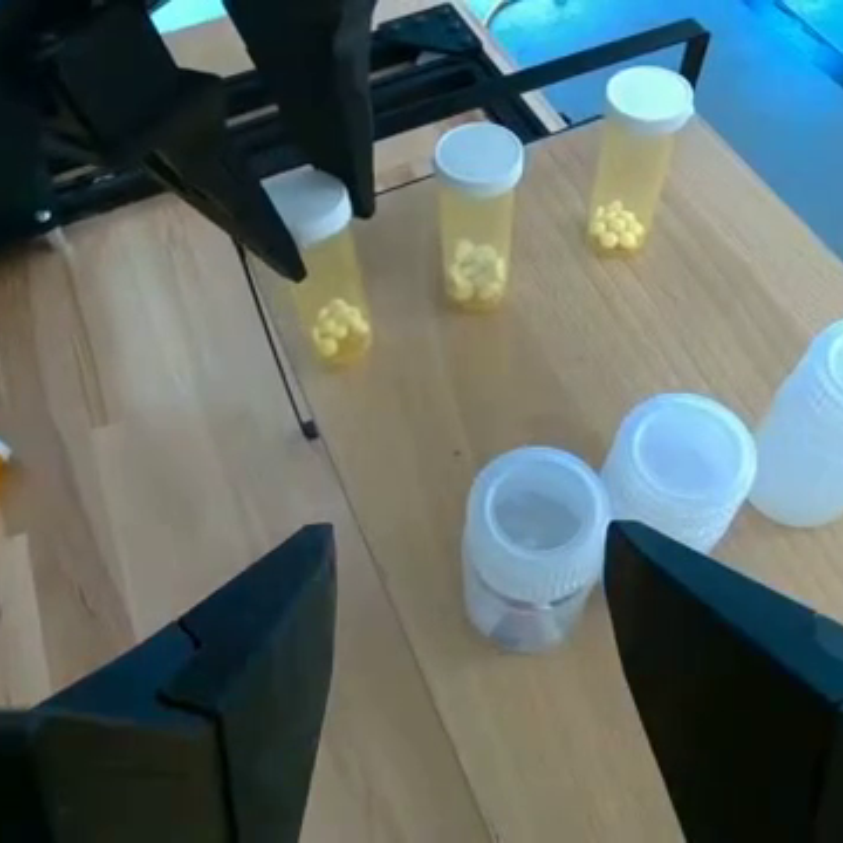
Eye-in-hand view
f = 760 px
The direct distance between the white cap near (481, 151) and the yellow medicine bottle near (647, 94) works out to 5.7 cm.
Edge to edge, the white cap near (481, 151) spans 2.6 cm.
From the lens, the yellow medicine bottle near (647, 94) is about 23.6 cm away.
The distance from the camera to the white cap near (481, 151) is 22.7 cm.
